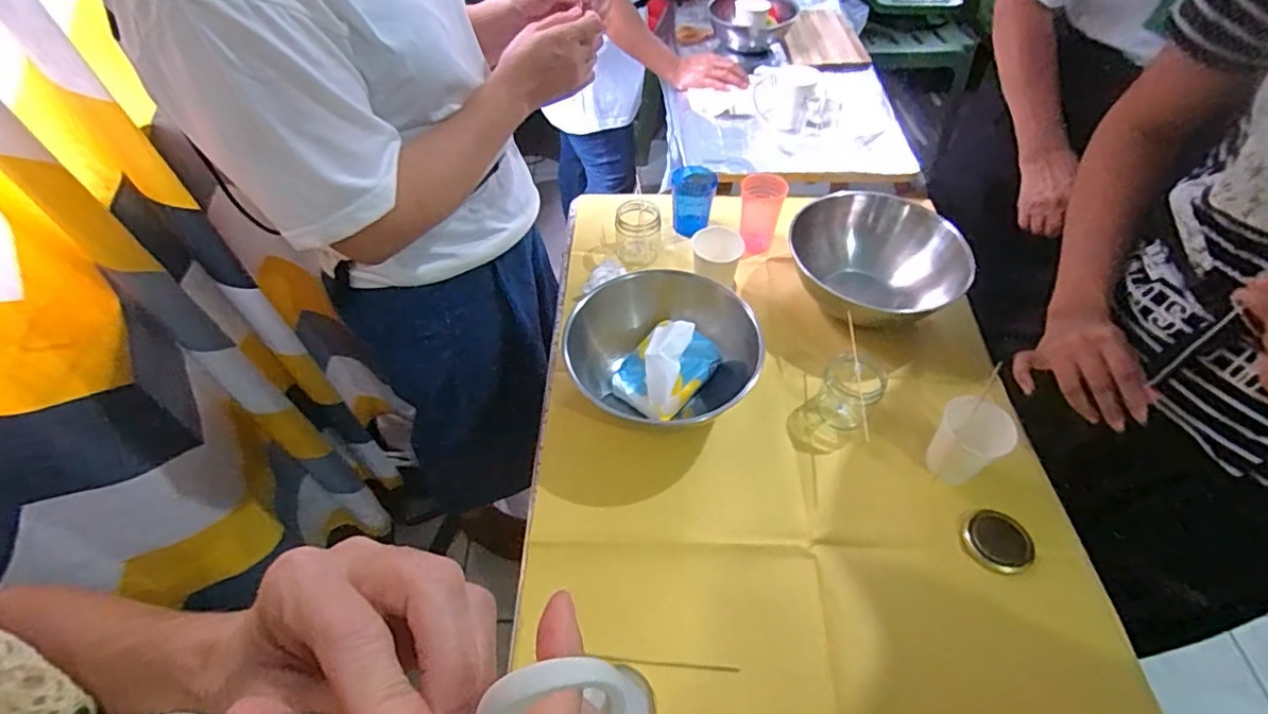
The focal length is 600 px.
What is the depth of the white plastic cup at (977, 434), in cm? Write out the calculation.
Edge pixels: (927, 467), (1009, 413)
True size ≈ 11.1 cm
Size in pixels = sqrt((1009 - 927)^2 + (467 - 413)^2) = 98 px
Distance = focal length * true size / size in pixels = 600 * 11.1 / 98 = 68.0 cm
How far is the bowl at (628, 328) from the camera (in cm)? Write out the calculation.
Edge pixels: (561, 348), (765, 348)
True size ≈ 26.4 cm
Size in pixels = 765 - 561 = 204 px
Distance = focal length * true size / size in pixels = 600 * 26.4 / 204 = 77.6 cm
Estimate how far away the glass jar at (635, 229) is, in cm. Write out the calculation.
Edge pixels: (637, 198), (637, 269)
True size ≈ 11.0 cm
Size in pixels = 269 - 198 = 71 px
Distance = focal length * true size / size in pixels = 600 * 11.0 / 71 = 93.0 cm
